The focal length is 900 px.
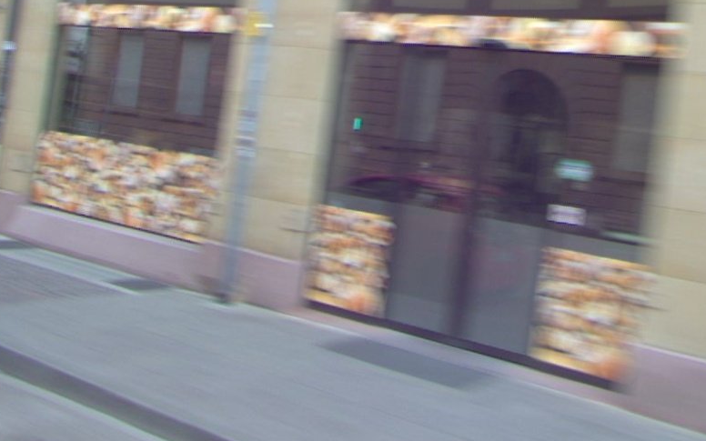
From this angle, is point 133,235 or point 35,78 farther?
point 35,78

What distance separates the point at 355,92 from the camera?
807 cm

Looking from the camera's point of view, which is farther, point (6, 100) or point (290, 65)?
point (6, 100)

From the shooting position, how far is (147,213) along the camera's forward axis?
9.15 metres

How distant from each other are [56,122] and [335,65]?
4182 millimetres

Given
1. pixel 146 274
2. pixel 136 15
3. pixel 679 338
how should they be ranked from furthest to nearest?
1. pixel 136 15
2. pixel 146 274
3. pixel 679 338

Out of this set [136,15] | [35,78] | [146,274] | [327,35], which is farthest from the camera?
[35,78]

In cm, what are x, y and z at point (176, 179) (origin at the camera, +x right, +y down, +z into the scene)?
(-174, -39, 899)

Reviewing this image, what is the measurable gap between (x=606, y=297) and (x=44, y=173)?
668 cm

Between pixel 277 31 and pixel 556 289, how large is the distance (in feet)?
10.9

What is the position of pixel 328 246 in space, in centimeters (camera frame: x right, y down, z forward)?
(-19, 21, 782)

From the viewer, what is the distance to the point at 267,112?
26.1 ft

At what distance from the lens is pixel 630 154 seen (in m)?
18.2

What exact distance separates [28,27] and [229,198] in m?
3.73

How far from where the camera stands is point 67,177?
9984 mm

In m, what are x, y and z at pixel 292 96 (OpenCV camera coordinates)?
(-0.52, -1.04, 7.80)

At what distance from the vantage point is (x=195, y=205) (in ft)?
28.8

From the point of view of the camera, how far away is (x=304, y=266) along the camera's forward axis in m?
7.79

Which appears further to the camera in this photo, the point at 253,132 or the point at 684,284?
the point at 253,132

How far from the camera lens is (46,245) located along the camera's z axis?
9775 millimetres

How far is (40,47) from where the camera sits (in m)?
10.1

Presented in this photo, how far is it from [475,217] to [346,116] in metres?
1.69

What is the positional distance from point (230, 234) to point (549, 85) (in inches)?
258
